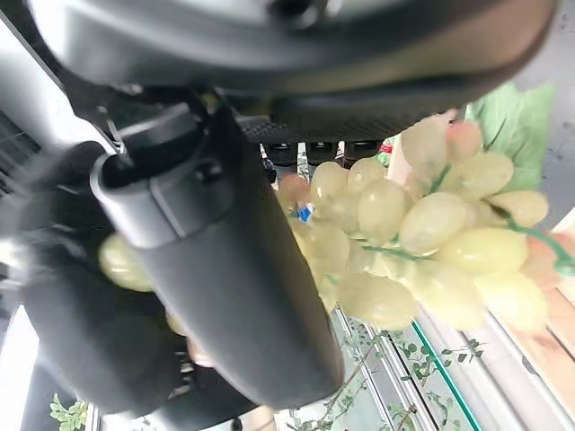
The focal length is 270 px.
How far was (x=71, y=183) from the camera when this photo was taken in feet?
0.311

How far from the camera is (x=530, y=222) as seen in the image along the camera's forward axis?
103 millimetres

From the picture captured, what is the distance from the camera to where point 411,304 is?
0.104 metres

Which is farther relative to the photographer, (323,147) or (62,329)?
(323,147)

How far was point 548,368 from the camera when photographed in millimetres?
410

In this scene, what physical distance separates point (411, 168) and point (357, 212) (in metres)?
0.032

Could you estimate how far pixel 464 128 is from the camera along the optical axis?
11.6 centimetres

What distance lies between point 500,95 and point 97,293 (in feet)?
0.614

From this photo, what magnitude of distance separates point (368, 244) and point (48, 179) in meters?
0.121

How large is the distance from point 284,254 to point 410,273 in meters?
0.070

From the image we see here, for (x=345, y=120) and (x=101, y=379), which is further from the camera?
(x=101, y=379)

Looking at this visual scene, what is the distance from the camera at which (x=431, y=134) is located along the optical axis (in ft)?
0.372

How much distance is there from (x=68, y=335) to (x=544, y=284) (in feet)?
0.535

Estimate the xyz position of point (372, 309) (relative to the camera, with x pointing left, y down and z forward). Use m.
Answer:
(-0.034, 0.034, 0.104)

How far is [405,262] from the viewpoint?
0.358 ft

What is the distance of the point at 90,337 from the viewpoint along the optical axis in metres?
0.082

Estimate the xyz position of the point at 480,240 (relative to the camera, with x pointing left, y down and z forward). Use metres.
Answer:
(-0.072, 0.006, 0.098)

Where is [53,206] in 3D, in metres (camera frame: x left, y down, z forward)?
(0.075, -0.005, 0.087)

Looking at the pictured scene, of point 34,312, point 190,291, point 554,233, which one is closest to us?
point 190,291

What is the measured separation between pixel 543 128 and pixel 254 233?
0.504ft

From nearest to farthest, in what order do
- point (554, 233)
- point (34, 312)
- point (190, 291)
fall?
point (190, 291), point (34, 312), point (554, 233)

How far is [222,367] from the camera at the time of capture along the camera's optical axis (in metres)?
0.066

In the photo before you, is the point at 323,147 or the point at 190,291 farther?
the point at 323,147
